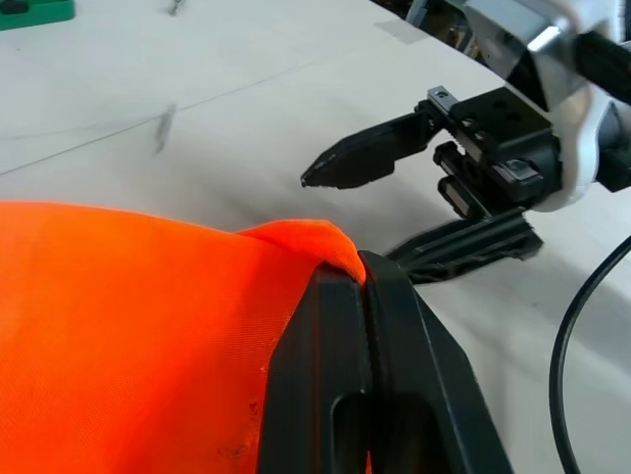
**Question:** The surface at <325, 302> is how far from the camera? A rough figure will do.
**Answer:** ~7 cm.

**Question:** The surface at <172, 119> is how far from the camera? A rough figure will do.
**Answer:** ~26 cm.

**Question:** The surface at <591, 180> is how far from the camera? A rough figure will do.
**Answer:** ~16 cm.

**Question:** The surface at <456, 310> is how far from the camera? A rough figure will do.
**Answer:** ~23 cm.

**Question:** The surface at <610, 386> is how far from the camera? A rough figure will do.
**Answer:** ~22 cm.

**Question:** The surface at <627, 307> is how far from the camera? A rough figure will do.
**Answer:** ~28 cm.

